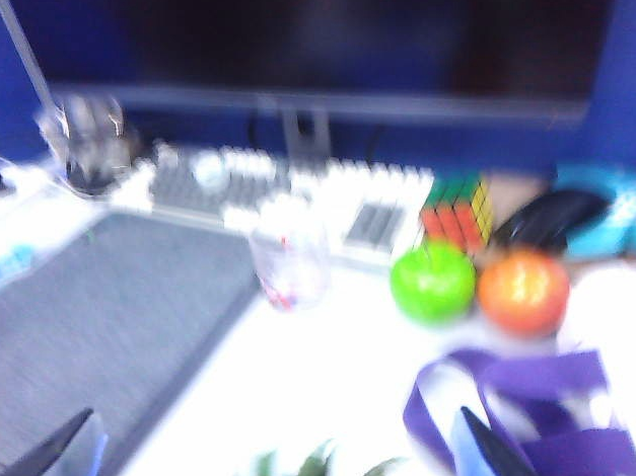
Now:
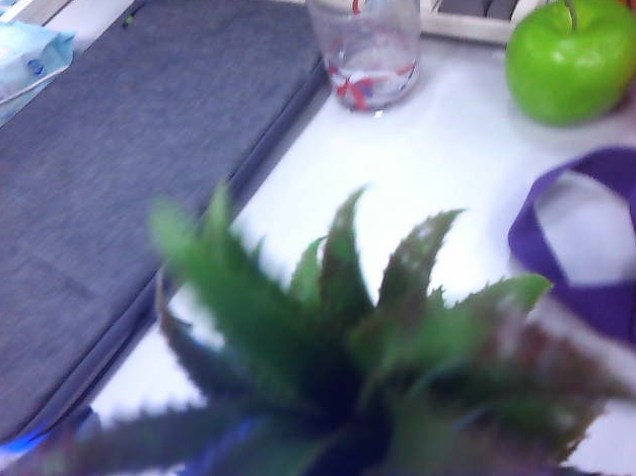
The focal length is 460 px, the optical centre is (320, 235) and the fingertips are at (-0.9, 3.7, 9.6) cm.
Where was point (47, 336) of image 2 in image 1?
out of view
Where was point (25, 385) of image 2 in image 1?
out of view
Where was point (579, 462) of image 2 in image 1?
out of view
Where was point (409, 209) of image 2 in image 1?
[326, 386]
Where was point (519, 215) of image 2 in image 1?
[410, 398]
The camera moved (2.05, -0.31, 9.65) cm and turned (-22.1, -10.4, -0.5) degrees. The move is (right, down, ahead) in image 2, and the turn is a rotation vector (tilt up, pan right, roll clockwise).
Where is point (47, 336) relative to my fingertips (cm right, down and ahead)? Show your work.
Same point in image 1: out of view, so can't triangulate
Depth by eye ~ 30.2 cm
Right of the camera = (x - centre x) * depth / focal length = (47 - 320) * 30.2 / 460 = -17.9 cm
Down from the camera = (y - centre y) * depth / focal length = (336 - 235) * 30.2 / 460 = 6.6 cm
Offset = (right, down, depth) - fingertips = (-17.9, 6.6, 30.2) - (-0.9, 3.7, 9.6) = (-17.0, 2.9, 20.6) cm
Between the fingers? no
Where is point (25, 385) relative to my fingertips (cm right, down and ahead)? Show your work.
Same point in image 1: out of view, so can't triangulate
Depth by eye ~ 28.5 cm
Right of the camera ~ -18.1 cm
Down from the camera ~ 9.3 cm
Offset = (right, down, depth) - fingertips = (-18.1, 9.3, 28.5) - (-0.9, 3.7, 9.6) = (-17.2, 5.6, 18.9) cm
Between the fingers? no
